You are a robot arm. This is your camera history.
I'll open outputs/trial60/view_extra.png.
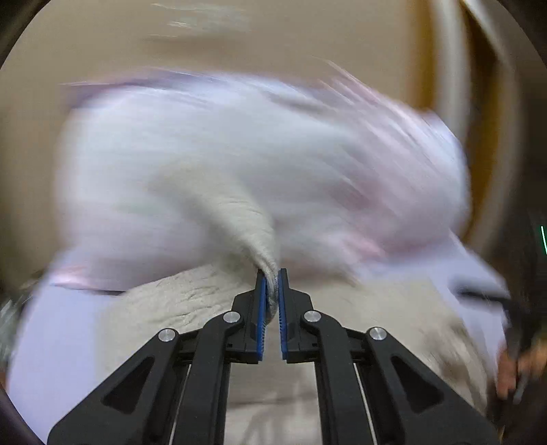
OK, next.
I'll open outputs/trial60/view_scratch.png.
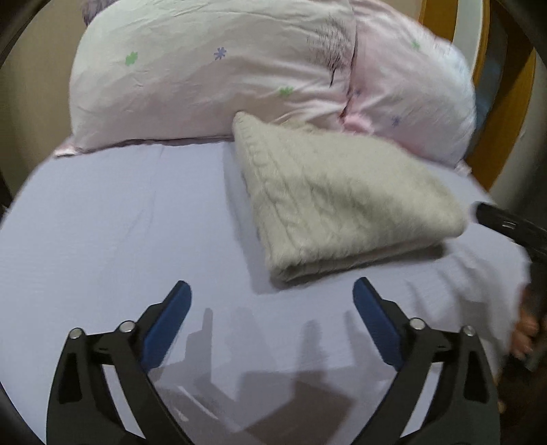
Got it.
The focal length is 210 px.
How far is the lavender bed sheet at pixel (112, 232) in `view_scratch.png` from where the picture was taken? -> about 15.3 centimeters
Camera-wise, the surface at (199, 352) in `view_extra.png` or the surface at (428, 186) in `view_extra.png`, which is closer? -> the surface at (199, 352) in `view_extra.png`
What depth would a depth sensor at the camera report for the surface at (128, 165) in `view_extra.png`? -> about 20.0 centimeters
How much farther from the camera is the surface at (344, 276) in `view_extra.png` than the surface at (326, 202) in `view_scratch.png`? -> 20.4 centimeters
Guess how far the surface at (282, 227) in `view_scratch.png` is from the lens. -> about 12.4 centimeters
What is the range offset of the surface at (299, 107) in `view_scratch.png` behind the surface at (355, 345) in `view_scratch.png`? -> about 18.6 centimeters
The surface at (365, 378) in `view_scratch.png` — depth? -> about 9.9 centimeters
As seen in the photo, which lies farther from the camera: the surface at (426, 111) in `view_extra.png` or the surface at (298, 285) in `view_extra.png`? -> the surface at (426, 111) in `view_extra.png`
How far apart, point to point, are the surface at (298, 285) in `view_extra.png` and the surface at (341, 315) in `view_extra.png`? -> about 8.2 centimeters
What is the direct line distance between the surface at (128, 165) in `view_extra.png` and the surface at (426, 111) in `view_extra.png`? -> about 76.6 centimeters
